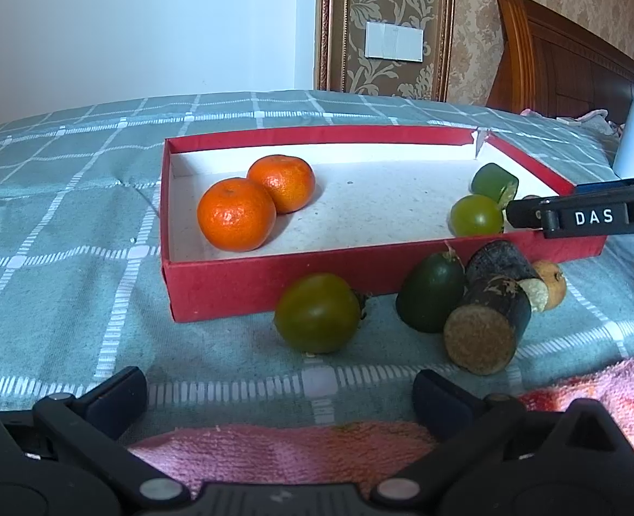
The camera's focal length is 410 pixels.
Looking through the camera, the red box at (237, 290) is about 7.0 inches away.
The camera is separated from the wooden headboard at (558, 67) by 43.8 inches.
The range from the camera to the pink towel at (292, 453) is 4.5 inches.
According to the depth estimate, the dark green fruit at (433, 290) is 7.0 inches from the camera.
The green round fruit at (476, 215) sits 9.5 inches from the camera.
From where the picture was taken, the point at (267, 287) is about 7.1 inches away.
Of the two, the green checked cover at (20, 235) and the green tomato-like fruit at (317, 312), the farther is the green checked cover.
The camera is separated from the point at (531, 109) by 42.0 inches.
